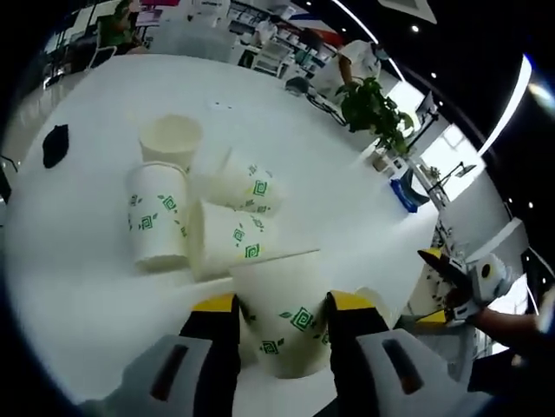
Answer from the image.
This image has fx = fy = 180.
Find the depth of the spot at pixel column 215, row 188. 7.3 inches
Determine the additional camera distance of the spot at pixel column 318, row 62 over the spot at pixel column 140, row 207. 148.9 inches
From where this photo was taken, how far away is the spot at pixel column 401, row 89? 153.6 inches
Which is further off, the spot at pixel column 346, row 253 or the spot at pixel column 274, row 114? the spot at pixel column 274, row 114
